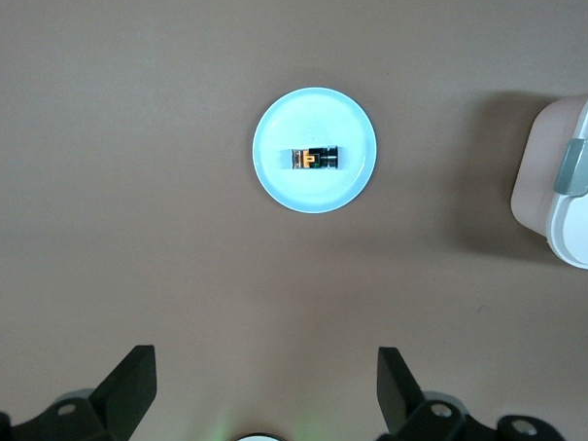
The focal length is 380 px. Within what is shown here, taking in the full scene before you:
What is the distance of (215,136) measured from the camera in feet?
1.898

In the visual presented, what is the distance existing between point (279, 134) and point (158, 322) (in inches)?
15.04

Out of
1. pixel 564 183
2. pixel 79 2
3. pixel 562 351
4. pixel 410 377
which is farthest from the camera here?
pixel 562 351

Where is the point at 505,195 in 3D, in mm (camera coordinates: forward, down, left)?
(601, -40, -338)

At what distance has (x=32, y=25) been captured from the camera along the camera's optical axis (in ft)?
1.776

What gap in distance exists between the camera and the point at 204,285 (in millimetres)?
634

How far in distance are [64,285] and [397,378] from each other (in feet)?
2.185

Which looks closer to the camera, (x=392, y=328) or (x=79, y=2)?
(x=79, y=2)

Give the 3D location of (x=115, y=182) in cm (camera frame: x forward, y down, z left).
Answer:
(59.4, -6.0, 28.4)

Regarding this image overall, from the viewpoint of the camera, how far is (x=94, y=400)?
11.4 centimetres

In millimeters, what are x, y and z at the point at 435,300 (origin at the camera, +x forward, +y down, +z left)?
(642, 136, -242)

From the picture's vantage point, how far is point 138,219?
0.607 meters

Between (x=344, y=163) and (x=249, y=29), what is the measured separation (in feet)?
0.782

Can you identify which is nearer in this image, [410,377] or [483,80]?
[410,377]

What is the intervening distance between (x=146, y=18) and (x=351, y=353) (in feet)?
2.053

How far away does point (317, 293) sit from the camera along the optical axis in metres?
0.638

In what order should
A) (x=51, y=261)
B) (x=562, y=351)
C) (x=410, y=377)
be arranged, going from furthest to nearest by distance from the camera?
(x=562, y=351), (x=51, y=261), (x=410, y=377)

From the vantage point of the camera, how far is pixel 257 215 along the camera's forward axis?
607 mm

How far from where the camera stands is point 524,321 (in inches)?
25.68

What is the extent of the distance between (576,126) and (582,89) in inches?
7.02

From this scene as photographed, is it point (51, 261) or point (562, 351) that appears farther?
point (562, 351)

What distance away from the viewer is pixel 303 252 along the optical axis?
0.622 metres

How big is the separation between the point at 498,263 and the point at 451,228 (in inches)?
4.09
